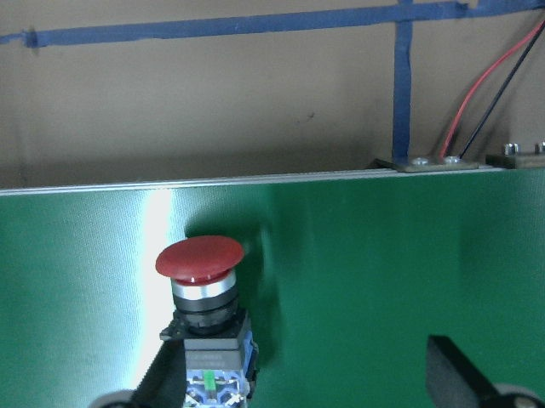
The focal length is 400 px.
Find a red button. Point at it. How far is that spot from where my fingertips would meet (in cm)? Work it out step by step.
Where the fingertips would meet: at (303, 346), depth ≈ 16.0 cm
Red button: at (197, 259), depth ≈ 16.9 cm
Ahead = object depth − fingertip depth = 16.9 − 16.0 = 0.9 cm
Right of the fingertips ≈ -4.4 cm
Down from the fingertips ≈ -3.4 cm
Total distance = √(ahead² + right² + down²) = √(0.9² + (-4.4)² + (-3.4)²) = 5.6 cm
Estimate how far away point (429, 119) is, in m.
0.243
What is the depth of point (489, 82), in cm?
23.6
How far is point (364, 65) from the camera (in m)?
0.241
